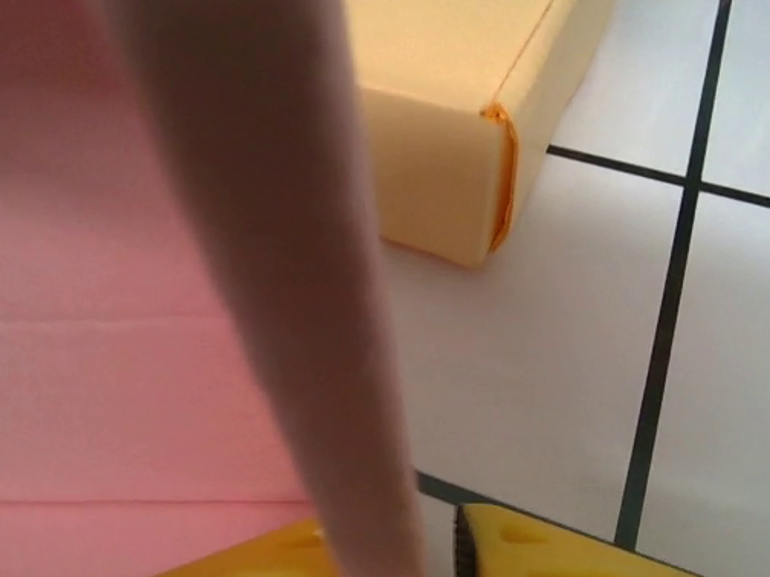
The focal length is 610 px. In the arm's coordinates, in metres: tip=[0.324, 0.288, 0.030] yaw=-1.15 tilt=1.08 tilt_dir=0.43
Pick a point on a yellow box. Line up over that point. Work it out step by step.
Yellow box: pixel (462, 83)
Going straight down, the gripper lands at: (417, 569)
Gap right in the picture: about 0.011 m
Gap up in the picture: about 0.079 m
Picture right, in the arm's axes = (cos(yaw), sin(yaw)) = (cos(-1.15), sin(-1.15)) = (0.408, -0.913)
Picture up, in the arm's axes = (-sin(yaw), cos(yaw)) = (0.913, 0.408)
Move = gap right * picture right + gap up * picture up = 0.011 * (0.408, -0.913) + 0.079 * (0.913, 0.408) = (0.077, 0.022) m
Target = tip + move = (0.324, 0.288) + (0.077, 0.022) = (0.401, 0.310) m
Distance to move = sqrt(0.077^2 + 0.022^2) = 0.080 m
Lined up already (within 0.02 m)? 0.080 >= 0.02, so no
